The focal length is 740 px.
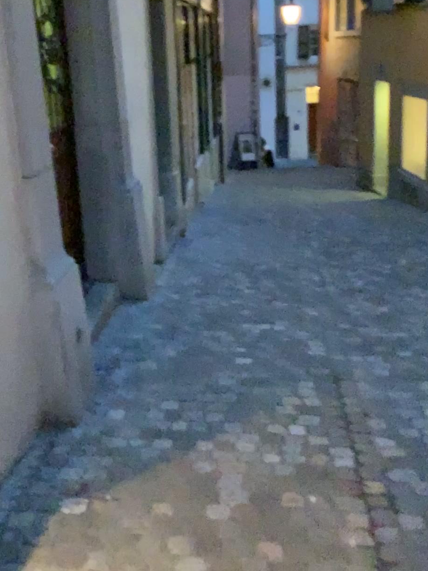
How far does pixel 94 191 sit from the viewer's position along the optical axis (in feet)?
16.0

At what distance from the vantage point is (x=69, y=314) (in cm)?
329

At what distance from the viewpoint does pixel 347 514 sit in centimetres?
256

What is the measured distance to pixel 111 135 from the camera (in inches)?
188

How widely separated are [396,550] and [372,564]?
12cm

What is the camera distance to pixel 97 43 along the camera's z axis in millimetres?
4597

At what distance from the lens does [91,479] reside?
276 cm

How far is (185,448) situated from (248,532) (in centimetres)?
64

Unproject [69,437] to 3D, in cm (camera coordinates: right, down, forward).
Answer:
(-60, 63, 310)

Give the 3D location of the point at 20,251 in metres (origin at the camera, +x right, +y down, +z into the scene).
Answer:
(-0.79, -0.14, 2.97)

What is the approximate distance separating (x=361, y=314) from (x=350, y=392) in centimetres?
130

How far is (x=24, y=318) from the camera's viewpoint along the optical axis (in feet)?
9.87

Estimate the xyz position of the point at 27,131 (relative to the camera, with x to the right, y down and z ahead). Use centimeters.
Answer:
(-77, -63, 297)

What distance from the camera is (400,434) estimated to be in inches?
125

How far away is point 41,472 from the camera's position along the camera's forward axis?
2796 mm
